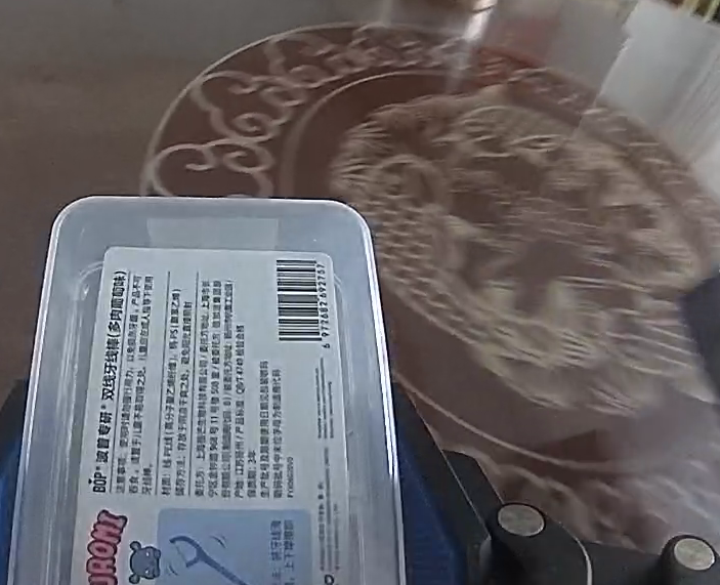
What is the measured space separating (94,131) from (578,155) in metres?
0.255

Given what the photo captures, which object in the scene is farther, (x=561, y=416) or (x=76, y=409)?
(x=561, y=416)

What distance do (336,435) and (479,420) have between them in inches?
4.47

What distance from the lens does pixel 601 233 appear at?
0.296 m

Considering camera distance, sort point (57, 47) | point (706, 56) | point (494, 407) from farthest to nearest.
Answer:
point (706, 56) → point (57, 47) → point (494, 407)

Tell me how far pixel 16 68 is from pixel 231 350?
214mm

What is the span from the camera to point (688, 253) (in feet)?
1.043

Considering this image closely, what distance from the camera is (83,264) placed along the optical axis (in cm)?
10.6

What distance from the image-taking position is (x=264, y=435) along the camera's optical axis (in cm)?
9.9

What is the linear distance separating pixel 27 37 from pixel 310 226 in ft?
0.739

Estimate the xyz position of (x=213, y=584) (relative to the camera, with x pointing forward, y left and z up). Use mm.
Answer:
(87, 20, -45)

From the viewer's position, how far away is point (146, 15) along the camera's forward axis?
291 mm

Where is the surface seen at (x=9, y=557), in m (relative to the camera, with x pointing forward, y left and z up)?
(0.080, 0.051, -0.042)

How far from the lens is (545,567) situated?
0.074 metres

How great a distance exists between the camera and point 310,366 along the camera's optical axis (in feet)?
0.350

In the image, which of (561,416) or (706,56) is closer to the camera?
(561,416)

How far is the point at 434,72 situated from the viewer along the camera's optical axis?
1.118ft

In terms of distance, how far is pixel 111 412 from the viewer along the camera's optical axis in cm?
9.4

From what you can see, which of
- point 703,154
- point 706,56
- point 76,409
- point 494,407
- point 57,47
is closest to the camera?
point 76,409

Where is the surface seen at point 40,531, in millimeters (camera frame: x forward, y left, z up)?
(83, 47, -38)

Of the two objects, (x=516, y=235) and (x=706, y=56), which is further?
(x=706, y=56)

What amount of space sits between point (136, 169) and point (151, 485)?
161 millimetres

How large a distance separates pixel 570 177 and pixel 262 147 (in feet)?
0.547
